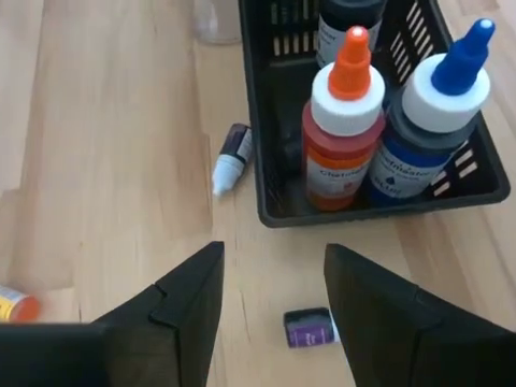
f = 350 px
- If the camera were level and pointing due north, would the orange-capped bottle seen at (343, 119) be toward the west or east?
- East
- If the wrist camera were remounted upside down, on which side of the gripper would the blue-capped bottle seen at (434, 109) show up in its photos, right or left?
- Left
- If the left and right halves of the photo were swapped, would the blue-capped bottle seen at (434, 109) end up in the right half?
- No
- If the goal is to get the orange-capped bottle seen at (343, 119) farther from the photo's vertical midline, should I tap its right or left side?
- Left
